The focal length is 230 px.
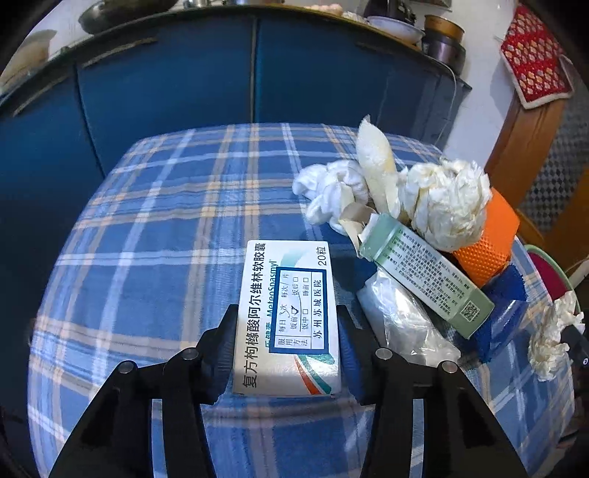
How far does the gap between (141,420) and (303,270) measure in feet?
0.334

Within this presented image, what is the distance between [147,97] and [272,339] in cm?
47.1

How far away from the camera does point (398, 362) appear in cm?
6.9

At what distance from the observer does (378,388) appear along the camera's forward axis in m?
0.062

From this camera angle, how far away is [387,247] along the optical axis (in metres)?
0.105

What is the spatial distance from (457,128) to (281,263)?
147.1 centimetres

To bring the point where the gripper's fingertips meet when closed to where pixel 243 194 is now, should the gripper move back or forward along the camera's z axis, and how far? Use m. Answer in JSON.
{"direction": "forward", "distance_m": 0.055}

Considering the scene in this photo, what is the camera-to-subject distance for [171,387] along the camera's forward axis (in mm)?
55

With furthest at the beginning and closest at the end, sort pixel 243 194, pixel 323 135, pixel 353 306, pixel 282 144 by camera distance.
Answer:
pixel 323 135 → pixel 282 144 → pixel 243 194 → pixel 353 306

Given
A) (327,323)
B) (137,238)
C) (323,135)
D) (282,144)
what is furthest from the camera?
(323,135)

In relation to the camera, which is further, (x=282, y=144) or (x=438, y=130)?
(x=438, y=130)

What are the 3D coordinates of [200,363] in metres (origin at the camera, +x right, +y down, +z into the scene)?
(-0.032, 0.040, 0.070)

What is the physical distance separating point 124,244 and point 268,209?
0.120 metres

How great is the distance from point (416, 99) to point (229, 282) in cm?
97.8

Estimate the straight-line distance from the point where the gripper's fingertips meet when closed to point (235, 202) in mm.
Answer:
100

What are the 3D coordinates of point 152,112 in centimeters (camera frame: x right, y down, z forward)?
(-26.9, -27.5, 32.6)

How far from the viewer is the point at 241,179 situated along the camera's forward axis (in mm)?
200

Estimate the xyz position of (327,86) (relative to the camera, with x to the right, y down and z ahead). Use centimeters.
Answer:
(10.1, -43.4, 47.7)

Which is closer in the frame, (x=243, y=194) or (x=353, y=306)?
(x=353, y=306)

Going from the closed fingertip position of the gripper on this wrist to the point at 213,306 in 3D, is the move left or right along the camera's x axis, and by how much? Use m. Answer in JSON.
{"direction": "left", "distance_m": 0.043}

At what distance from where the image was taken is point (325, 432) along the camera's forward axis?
3.20 inches

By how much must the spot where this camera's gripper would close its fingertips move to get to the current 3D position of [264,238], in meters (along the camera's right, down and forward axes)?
(-0.017, -0.044, 0.025)

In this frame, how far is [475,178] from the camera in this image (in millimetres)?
68

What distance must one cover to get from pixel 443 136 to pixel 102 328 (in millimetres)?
1491

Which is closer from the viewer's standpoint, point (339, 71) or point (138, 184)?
point (138, 184)

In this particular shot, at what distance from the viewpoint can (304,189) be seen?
17.6cm

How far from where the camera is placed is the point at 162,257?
14.0cm
